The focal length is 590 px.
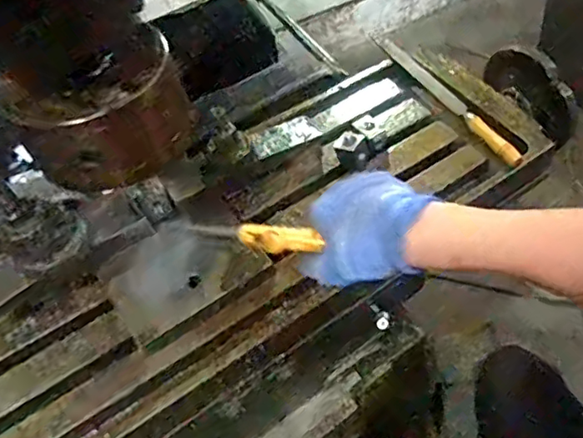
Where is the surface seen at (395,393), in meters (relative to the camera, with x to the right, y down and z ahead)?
(0.123, 0.202, 0.690)

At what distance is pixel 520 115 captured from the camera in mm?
648

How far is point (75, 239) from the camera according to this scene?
55.6 cm

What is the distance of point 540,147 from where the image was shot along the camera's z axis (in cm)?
60.9

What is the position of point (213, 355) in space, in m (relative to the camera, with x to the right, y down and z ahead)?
(-0.063, 0.117, 0.541)

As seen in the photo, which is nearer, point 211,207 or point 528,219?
point 528,219

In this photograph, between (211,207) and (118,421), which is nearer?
(118,421)

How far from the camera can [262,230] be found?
0.510 m

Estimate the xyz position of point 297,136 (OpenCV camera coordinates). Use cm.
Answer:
(0.8, -8.7, 62.2)

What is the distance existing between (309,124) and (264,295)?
0.647 ft

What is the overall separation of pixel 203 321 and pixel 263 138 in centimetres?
19.0

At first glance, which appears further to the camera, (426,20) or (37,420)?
(426,20)

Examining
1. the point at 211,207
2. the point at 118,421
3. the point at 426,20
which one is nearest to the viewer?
the point at 118,421

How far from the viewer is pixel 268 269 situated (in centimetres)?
55.6

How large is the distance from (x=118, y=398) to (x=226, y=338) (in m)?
0.095

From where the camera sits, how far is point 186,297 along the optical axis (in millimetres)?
551

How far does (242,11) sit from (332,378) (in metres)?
0.483

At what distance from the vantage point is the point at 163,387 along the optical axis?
53.6 cm

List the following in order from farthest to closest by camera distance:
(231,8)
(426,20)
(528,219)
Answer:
(426,20)
(231,8)
(528,219)

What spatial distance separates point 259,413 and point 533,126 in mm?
431

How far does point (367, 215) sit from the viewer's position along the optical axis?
1.492 ft

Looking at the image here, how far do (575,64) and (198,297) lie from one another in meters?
1.708

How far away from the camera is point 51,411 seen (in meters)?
0.536
